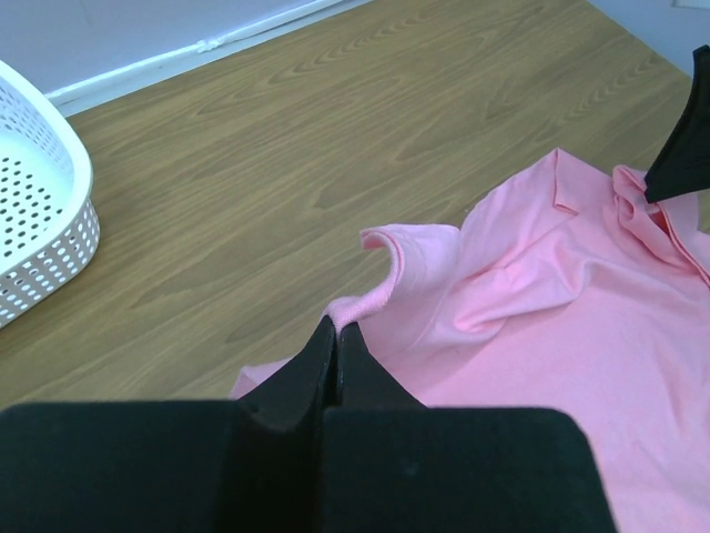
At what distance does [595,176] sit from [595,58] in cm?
22.4

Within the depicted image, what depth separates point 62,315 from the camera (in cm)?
36.1

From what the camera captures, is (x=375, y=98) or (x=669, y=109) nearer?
(x=375, y=98)

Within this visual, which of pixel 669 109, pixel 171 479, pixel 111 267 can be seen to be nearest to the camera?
pixel 171 479

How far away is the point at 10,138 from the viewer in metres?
0.417

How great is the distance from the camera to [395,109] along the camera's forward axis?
50.5 centimetres

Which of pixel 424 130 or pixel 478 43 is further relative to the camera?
pixel 478 43

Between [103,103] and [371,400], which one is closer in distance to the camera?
[371,400]

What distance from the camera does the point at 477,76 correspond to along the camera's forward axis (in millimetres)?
547

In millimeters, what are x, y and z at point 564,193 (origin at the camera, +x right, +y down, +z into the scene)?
(221, -85, 464)

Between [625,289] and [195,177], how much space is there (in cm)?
43.8

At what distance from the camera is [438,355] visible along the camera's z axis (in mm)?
362

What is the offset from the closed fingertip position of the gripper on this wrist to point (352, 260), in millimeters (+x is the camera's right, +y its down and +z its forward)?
(0, -28, 263)

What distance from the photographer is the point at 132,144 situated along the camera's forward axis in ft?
1.455

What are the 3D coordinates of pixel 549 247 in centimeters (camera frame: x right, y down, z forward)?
(19.0, -2.5, 42.8)

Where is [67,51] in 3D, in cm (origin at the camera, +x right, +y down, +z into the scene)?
(-30.5, -23.1, 44.9)

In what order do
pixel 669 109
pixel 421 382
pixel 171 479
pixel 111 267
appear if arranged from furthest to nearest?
1. pixel 669 109
2. pixel 111 267
3. pixel 421 382
4. pixel 171 479

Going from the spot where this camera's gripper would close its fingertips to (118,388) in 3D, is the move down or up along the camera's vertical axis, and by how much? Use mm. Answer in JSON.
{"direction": "down", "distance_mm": 75}

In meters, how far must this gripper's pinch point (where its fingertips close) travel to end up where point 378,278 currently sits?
0.259

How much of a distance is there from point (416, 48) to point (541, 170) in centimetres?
23.2

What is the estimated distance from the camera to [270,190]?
0.437 meters

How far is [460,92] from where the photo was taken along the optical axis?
1.737 ft

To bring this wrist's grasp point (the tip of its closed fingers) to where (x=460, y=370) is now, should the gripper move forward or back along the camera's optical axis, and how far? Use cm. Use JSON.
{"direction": "forward", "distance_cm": 21.9}

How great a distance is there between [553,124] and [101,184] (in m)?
0.506

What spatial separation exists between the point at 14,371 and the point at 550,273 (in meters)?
0.467

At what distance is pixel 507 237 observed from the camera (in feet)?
1.406

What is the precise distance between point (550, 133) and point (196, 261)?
1.397 feet
